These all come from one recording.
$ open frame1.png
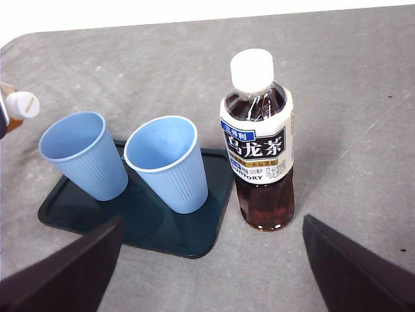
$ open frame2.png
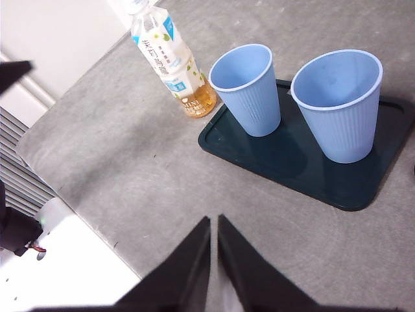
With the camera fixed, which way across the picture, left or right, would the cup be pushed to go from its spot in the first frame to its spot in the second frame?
right
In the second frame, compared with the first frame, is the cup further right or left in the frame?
right
